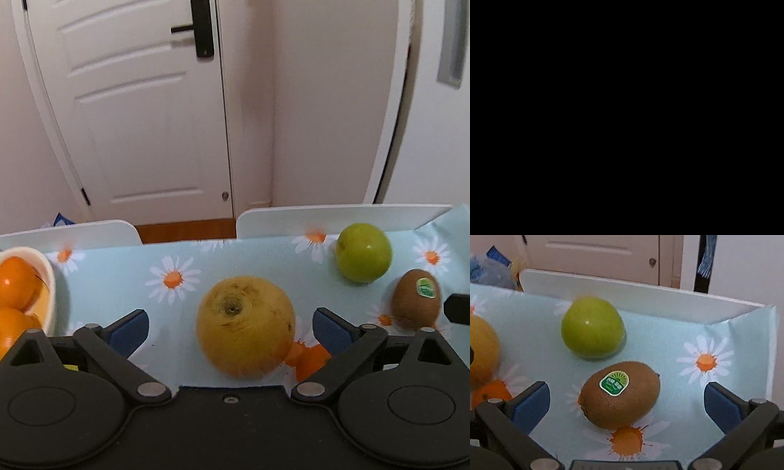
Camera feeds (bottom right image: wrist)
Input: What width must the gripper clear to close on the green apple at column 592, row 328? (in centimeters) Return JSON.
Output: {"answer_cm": 5.7}
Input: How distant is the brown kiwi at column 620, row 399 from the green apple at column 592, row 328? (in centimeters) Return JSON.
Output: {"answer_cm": 6.7}
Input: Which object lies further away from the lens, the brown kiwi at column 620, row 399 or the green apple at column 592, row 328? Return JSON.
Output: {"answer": "green apple"}
